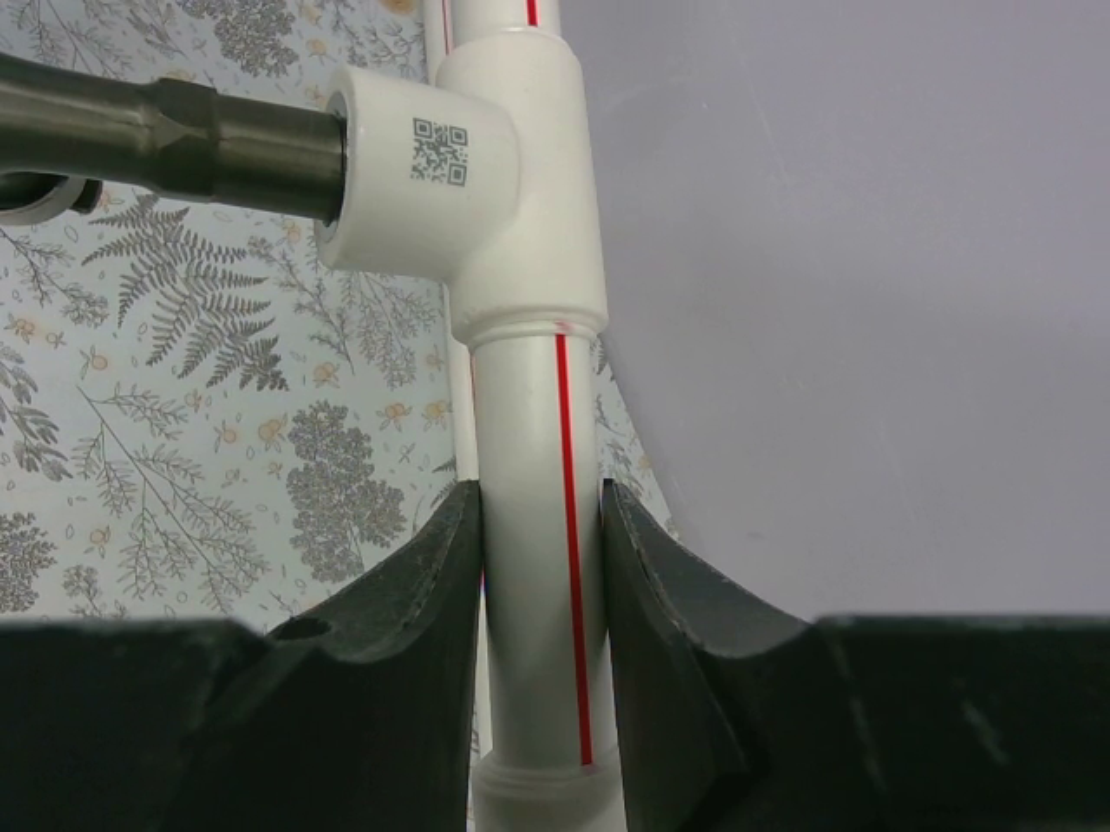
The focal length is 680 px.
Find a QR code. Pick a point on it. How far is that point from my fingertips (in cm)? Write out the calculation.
Where the fingertips would meet: at (542, 498), depth ~ 14.9 cm
QR code: at (441, 143), depth ~ 12.2 cm
Forward = object depth - fingertip depth = 12.2 - 14.9 = -2.7 cm
Right of the fingertips ~ -1.8 cm
Down from the fingertips ~ -6.7 cm
Total distance = sqrt(forward**2 + right**2 + down**2) = sqrt((-2.7)**2 + (-1.8)**2 + (-6.7)**2) = 7.4 cm
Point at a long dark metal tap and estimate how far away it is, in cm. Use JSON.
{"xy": [170, 137], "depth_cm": 10.7}
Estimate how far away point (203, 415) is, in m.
0.451
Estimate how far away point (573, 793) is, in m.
0.124
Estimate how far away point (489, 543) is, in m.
0.134
